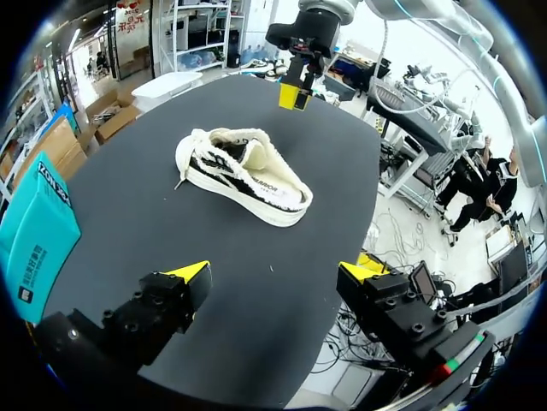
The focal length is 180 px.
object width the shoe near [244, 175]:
120 millimetres
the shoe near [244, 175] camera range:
229 millimetres
